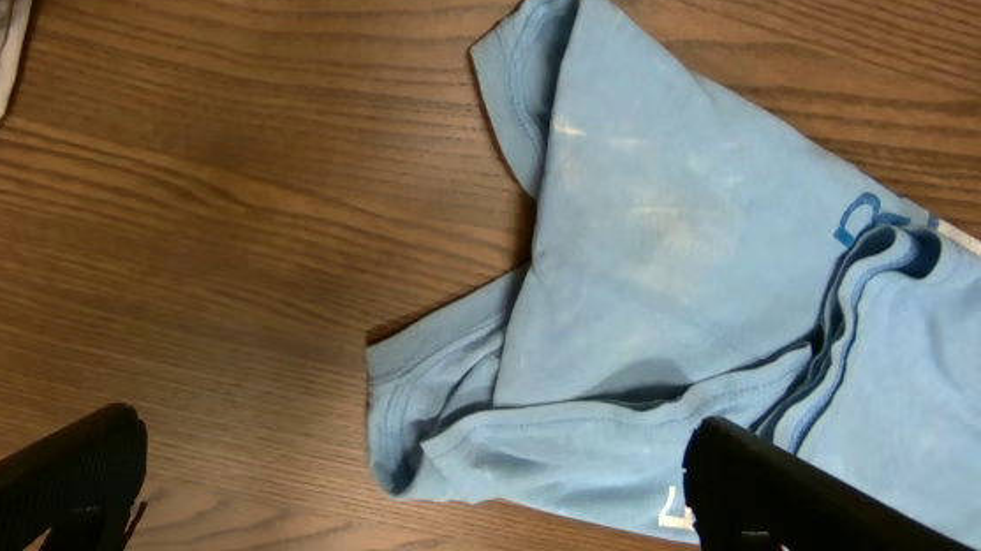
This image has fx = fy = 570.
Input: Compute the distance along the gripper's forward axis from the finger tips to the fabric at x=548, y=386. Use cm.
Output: ~13.4 cm
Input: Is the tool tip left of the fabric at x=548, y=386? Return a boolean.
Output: true
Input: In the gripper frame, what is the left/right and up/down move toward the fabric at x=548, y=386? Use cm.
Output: 5.9 cm to the right, 10.5 cm down
